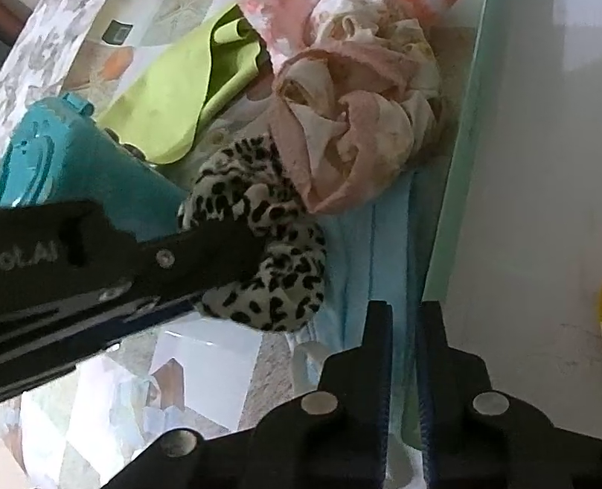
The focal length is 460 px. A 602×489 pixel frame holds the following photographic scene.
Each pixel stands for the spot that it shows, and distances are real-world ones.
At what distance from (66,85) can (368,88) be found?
11.16 inches

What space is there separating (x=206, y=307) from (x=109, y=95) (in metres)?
0.233

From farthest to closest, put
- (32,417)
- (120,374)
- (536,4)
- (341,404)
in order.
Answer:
(32,417)
(120,374)
(536,4)
(341,404)

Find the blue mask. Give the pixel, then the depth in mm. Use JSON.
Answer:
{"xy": [381, 256], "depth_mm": 149}

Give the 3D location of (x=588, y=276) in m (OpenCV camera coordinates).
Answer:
(0.095, 0.013, 0.132)

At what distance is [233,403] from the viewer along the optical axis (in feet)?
0.631

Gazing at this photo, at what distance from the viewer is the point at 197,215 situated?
0.489 ft

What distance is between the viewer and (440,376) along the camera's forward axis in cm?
8.8

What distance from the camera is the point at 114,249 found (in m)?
0.095

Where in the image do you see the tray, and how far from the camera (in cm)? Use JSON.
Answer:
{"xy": [469, 133], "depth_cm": 14.6}

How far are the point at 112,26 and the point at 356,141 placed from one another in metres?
0.299

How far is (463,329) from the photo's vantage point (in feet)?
0.491

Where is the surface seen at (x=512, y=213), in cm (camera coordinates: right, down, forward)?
(7.5, -1.0, 15.0)

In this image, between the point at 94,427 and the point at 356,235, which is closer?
the point at 356,235

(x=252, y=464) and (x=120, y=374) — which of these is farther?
(x=120, y=374)

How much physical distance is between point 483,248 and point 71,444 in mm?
261

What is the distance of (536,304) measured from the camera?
0.456ft

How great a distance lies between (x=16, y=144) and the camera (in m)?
0.175

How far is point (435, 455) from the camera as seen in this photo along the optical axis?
0.232ft
